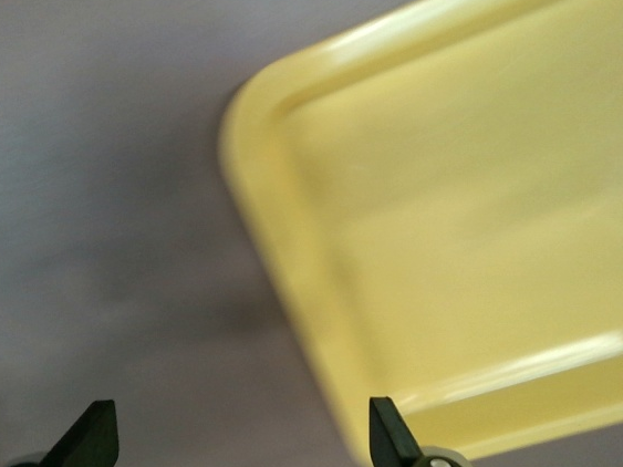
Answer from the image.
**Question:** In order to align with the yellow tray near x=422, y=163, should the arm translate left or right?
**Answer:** right

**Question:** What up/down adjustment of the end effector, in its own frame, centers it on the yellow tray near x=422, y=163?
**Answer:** up 97 mm

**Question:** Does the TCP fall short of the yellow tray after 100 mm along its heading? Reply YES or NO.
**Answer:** NO

